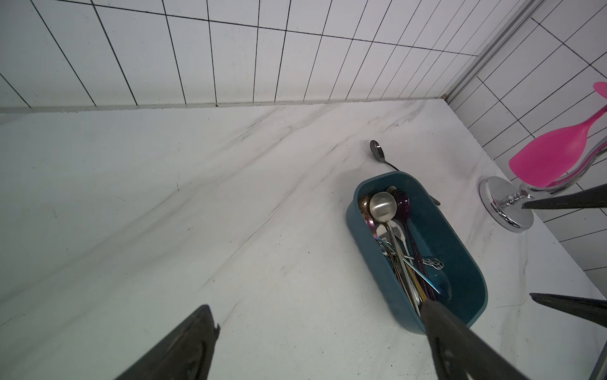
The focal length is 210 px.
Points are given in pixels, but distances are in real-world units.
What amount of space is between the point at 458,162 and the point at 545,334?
1.283 feet

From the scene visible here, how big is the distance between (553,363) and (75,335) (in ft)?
2.39

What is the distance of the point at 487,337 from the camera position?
0.38 m

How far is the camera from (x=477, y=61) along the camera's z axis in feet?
2.19

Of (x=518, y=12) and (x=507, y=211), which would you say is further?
(x=518, y=12)

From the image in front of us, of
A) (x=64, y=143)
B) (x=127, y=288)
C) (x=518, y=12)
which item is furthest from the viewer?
(x=518, y=12)

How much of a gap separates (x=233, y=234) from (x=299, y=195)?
0.13 meters

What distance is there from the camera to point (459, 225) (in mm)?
482

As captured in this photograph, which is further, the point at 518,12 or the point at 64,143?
the point at 518,12

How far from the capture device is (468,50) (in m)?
0.63

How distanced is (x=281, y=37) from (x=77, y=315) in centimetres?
46.1

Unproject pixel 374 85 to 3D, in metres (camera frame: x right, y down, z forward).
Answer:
(0.168, -0.273, 0.592)

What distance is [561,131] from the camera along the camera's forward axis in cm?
37.5

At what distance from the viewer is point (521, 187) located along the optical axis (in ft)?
1.70

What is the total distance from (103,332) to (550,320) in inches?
29.56

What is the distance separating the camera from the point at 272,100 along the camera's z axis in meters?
0.48

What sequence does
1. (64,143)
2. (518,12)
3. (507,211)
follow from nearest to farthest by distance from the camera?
(64,143) → (507,211) → (518,12)

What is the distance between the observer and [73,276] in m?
0.24

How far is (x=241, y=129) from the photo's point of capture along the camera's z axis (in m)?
0.42

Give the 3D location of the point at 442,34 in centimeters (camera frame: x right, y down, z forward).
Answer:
(32.5, -37.4, 54.3)

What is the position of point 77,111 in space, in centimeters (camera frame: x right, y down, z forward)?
(-37.0, -11.5, 33.4)

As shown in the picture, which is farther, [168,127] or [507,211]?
[507,211]

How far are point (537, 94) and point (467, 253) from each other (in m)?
0.54
